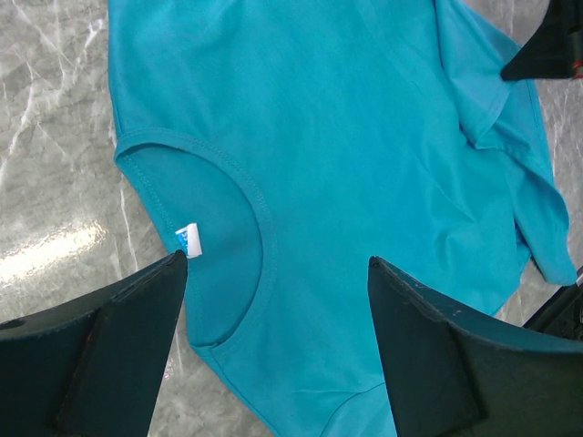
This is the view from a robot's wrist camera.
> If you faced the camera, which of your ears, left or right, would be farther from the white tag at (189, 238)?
left
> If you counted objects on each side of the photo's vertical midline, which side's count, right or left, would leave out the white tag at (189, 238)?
right
